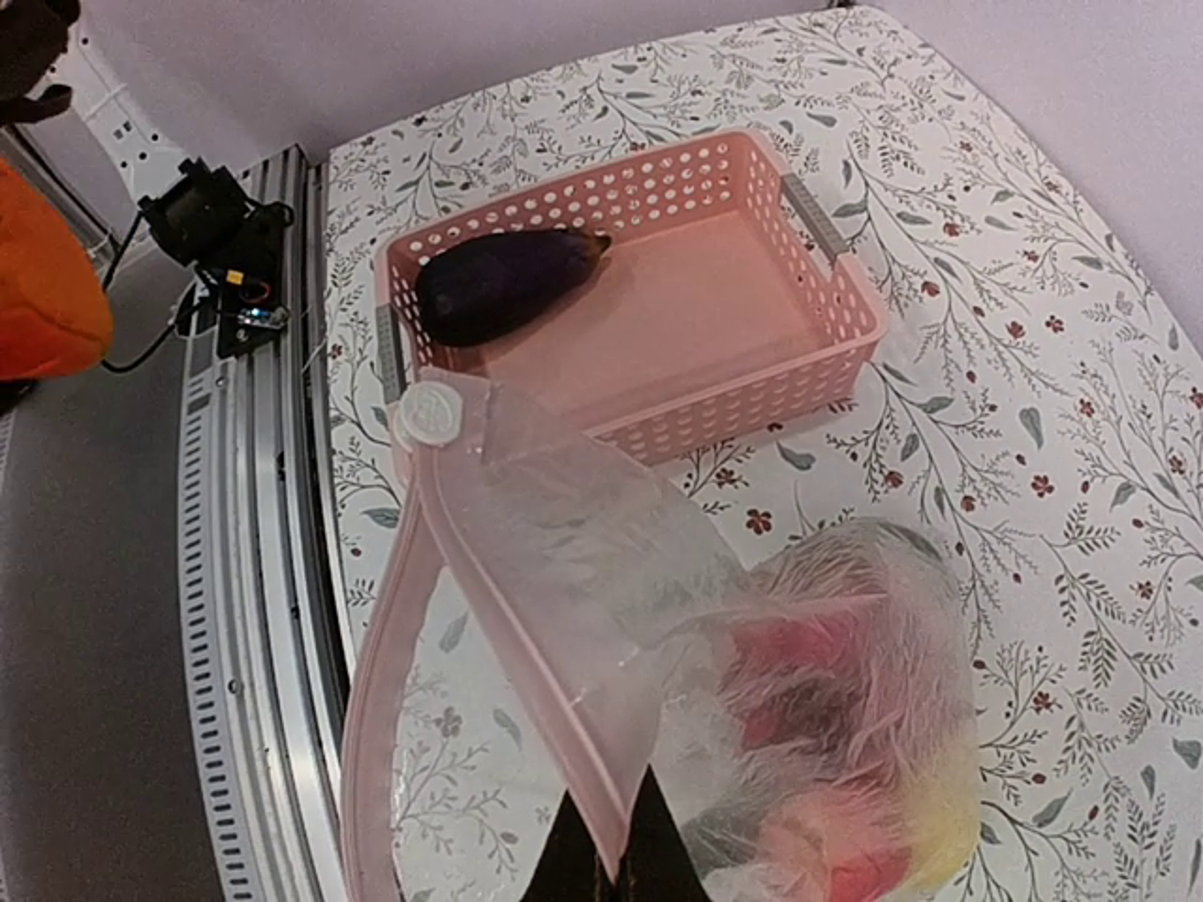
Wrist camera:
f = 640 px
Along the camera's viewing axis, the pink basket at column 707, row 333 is 44.4 centimetres out.
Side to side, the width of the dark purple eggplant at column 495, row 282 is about 6.4 centimetres.
